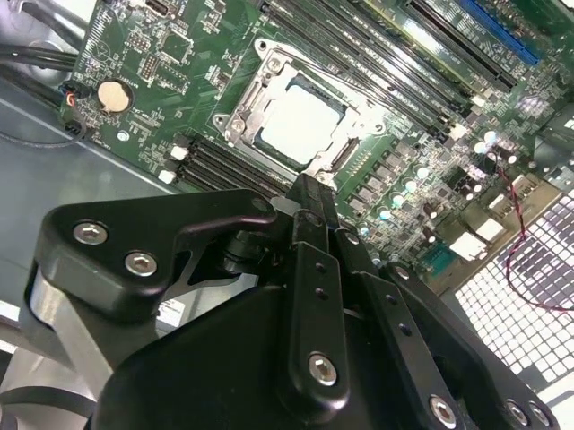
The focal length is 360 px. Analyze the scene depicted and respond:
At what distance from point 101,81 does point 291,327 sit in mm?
235

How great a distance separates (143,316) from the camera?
7.1 centimetres

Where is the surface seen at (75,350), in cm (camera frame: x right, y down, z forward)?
(-4.1, 2.7, 6.9)

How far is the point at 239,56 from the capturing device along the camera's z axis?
22.8 centimetres

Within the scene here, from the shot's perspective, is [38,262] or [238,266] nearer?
[38,262]

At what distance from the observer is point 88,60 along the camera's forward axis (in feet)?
0.754

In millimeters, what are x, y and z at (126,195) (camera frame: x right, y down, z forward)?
(-121, -13, 269)

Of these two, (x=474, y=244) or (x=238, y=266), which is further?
(x=474, y=244)

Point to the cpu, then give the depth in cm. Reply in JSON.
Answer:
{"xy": [300, 121], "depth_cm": 23.9}

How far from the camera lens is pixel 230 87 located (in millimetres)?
237

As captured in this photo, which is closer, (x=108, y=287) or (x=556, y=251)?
(x=108, y=287)

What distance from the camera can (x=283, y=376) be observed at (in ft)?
0.203

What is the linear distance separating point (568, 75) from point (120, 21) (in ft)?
0.951

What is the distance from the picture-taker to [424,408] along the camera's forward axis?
63 millimetres

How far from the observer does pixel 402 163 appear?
261mm

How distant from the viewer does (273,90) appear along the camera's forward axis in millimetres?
231

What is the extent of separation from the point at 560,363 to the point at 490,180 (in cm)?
13.1

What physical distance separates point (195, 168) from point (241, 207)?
0.544 feet
